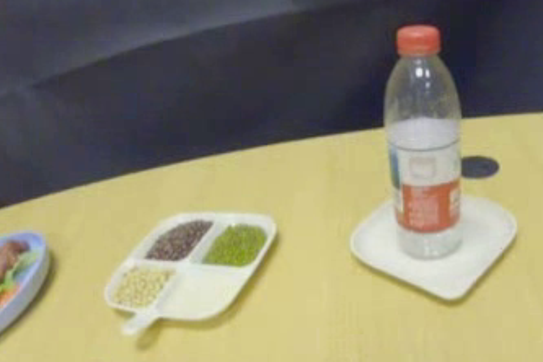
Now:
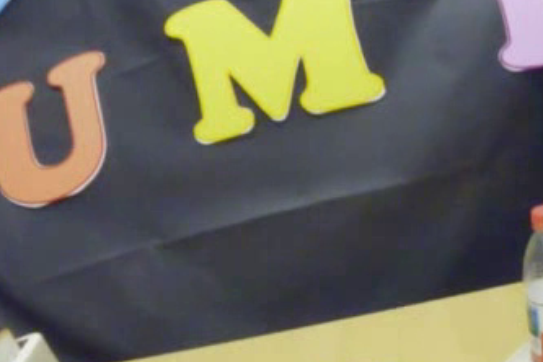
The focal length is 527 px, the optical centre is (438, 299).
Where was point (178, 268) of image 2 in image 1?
[48, 112]
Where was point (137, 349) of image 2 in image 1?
[4, 198]
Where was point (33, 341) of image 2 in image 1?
out of view
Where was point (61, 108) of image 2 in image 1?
out of view
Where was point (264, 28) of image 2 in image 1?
out of view
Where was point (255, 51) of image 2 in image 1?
out of view
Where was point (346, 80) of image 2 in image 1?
out of view
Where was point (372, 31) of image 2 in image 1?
out of view
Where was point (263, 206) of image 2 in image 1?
[138, 39]
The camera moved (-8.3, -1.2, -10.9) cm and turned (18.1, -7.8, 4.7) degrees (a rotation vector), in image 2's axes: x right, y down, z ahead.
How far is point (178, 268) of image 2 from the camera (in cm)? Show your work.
Match in image 1: (48, 112)
Lens distortion: too large to triangulate
Depth ≈ 89.3 cm
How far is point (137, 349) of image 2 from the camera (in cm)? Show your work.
Match in image 1: (4, 198)
Lens distortion: too large to triangulate
Depth ≈ 92.8 cm
